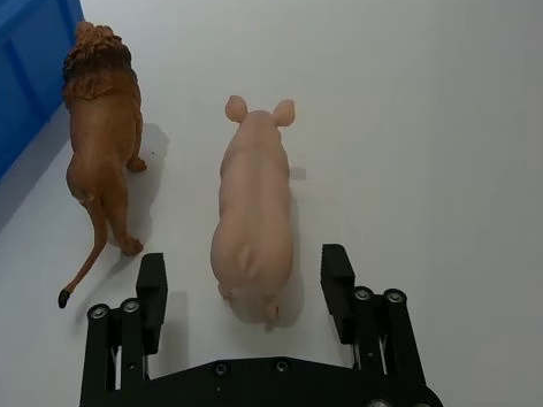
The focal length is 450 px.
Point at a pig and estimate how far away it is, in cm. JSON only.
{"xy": [253, 197], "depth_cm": 17.1}
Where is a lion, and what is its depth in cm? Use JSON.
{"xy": [101, 132], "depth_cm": 18.9}
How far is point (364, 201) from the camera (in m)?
0.227
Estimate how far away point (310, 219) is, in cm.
22.1
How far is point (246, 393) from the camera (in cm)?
10.5
